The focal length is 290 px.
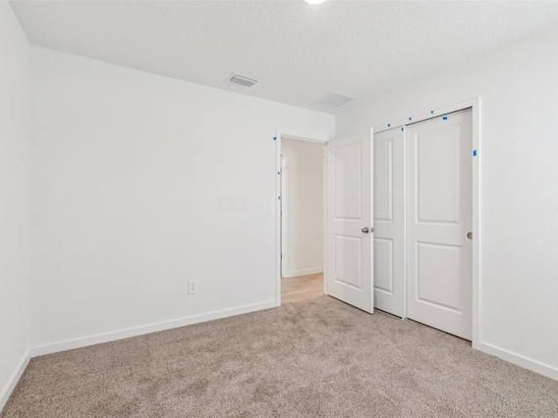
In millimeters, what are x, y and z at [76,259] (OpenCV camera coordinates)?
(-1648, 412, 2373)

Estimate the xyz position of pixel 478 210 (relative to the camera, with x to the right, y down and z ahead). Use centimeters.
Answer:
(160, 1, 231)

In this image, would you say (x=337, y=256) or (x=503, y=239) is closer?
(x=503, y=239)

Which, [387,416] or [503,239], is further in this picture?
[503,239]

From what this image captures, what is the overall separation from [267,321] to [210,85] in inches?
96.5

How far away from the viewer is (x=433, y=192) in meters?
2.72

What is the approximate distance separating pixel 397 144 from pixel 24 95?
320cm

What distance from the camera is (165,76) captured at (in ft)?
8.98

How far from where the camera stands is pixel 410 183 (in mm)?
2910

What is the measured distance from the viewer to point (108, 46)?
2247mm

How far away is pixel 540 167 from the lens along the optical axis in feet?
6.56

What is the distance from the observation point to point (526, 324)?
2.07 m

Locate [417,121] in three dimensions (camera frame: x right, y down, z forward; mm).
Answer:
(1331, -846, 2780)

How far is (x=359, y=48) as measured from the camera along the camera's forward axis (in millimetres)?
2248

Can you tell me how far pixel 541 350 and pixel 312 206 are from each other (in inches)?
140

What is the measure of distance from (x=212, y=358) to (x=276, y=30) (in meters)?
2.44

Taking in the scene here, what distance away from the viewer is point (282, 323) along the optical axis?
286 centimetres

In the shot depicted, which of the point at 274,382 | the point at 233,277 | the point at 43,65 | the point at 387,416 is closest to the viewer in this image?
the point at 387,416

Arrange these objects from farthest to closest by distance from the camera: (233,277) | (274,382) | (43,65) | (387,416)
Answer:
(233,277) > (43,65) > (274,382) > (387,416)

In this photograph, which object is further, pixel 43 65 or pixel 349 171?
pixel 349 171

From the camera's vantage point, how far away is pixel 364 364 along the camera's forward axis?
2091 millimetres

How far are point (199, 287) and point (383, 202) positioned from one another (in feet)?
7.04

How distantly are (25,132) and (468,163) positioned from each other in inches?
136
